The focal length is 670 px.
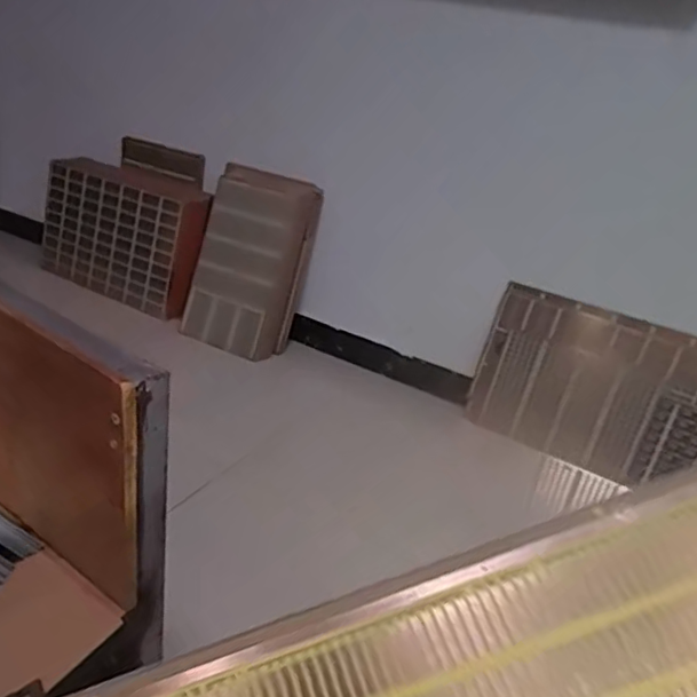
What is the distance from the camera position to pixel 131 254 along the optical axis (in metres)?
1.959

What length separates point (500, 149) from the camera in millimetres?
1785

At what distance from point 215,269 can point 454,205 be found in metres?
0.686

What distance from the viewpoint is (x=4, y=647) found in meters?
0.613

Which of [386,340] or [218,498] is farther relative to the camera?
[386,340]

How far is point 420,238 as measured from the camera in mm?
1909

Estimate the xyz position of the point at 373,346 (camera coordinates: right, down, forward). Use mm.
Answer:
(68, -7, 1970)

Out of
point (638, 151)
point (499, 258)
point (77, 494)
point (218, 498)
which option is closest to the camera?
point (77, 494)

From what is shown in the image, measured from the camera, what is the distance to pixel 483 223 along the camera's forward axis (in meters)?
1.853

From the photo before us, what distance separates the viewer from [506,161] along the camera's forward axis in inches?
70.53

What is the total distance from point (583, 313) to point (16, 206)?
6.990 feet

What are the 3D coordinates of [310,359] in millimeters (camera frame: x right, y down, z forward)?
(-115, 33, 1972)

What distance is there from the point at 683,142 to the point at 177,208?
4.191 feet

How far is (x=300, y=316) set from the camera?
6.516ft

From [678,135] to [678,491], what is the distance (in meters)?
1.539

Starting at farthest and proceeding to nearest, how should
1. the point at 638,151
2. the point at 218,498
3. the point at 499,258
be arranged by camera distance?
the point at 499,258
the point at 638,151
the point at 218,498

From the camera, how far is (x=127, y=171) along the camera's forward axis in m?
1.961

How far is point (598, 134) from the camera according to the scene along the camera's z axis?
5.558ft

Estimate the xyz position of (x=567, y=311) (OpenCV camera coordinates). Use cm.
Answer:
(52.6, -8.9, 170.9)

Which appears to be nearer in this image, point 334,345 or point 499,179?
point 499,179

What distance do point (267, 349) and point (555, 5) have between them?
1100 mm

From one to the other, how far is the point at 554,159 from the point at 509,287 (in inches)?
13.25

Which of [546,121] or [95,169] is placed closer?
[546,121]
